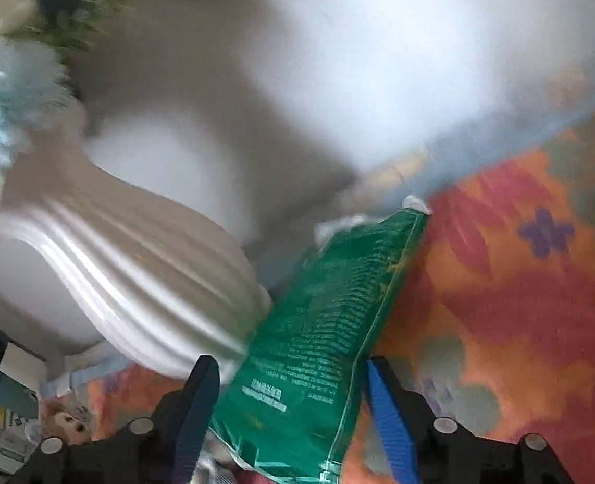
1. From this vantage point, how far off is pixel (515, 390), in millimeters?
90mm, roughly.
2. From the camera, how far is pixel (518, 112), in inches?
Close to 7.0in.
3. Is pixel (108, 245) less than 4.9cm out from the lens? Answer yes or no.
no
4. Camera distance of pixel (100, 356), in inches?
The camera is 12.4in from pixel (100, 356).
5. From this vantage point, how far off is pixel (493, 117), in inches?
About 7.5in.
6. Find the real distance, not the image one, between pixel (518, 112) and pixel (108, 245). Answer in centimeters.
26.1cm
